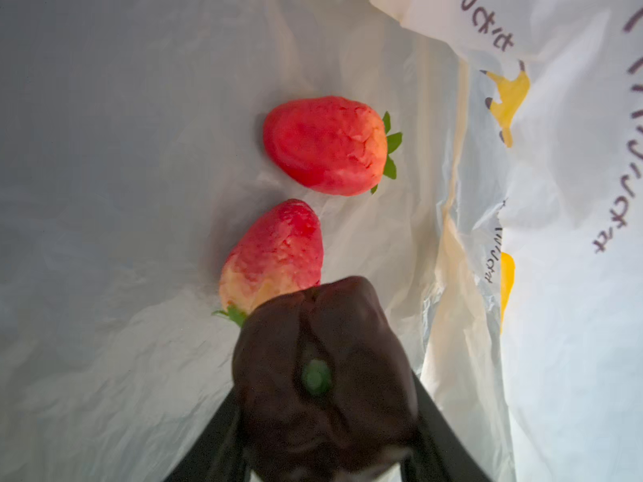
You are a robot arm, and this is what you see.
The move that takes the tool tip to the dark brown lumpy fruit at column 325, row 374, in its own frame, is 0.0 centimetres right, 2.4 centimetres up and 1.3 centimetres back.
